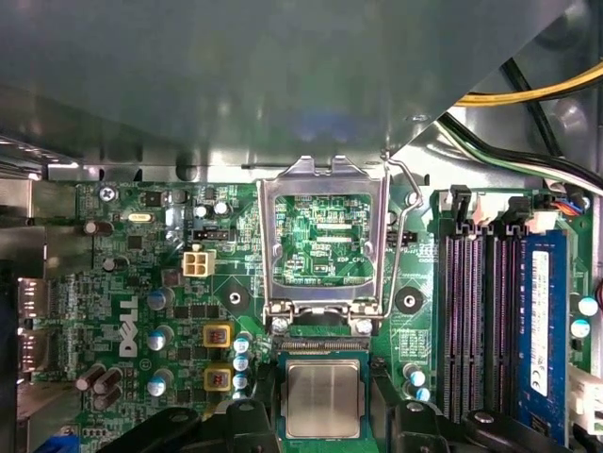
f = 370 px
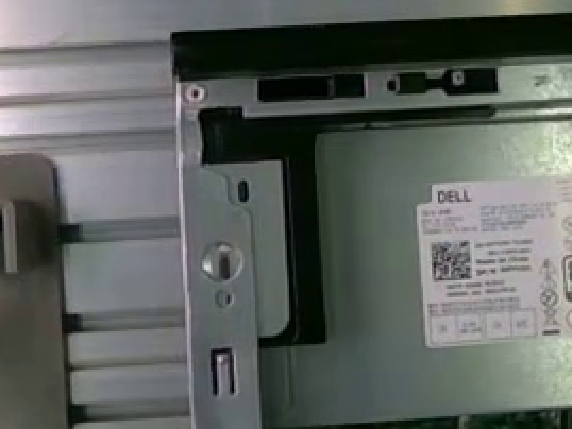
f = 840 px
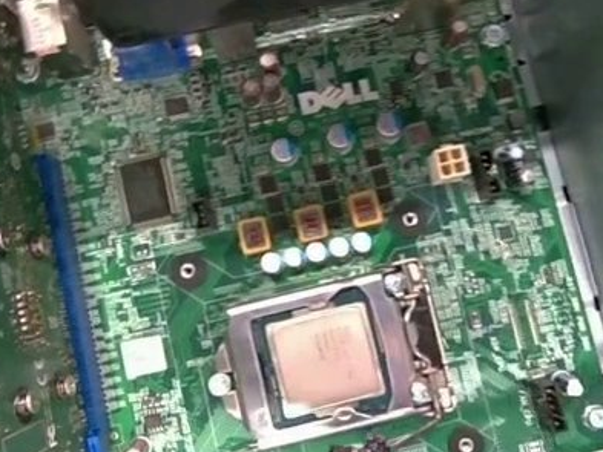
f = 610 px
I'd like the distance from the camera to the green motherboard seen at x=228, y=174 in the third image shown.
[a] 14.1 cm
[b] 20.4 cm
b

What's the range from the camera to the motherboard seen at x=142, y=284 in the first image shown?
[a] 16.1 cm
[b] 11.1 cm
a

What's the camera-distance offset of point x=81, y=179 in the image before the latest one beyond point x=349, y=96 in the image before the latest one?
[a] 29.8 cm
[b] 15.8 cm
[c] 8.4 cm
b

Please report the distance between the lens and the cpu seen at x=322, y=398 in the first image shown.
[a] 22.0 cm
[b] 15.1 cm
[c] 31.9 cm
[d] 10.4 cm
b

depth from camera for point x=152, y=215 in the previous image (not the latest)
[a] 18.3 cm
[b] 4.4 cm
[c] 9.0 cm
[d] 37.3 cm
d

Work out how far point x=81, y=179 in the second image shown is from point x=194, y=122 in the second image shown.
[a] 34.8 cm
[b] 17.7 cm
b

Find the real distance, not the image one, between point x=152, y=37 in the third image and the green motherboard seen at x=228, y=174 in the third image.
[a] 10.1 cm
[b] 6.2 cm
b

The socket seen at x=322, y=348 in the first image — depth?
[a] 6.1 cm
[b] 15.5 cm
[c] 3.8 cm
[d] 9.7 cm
b

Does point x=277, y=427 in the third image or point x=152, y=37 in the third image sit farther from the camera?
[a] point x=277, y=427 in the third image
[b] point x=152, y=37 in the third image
a

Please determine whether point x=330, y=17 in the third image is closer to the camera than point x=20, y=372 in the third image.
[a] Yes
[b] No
b

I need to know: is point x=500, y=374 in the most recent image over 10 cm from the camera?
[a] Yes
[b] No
a

